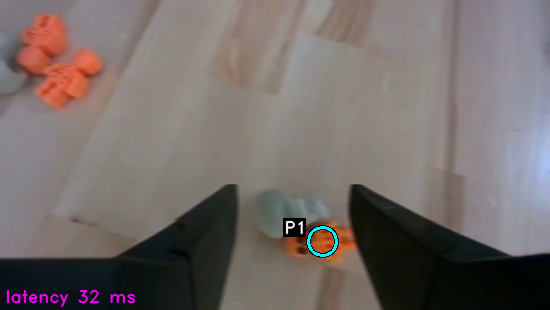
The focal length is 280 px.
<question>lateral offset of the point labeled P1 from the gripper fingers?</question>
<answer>Right: 0.012 m.</answer>
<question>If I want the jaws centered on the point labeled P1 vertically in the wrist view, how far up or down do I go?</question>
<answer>Down: 0.026 m.</answer>
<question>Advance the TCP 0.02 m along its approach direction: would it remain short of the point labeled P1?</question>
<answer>No.</answer>
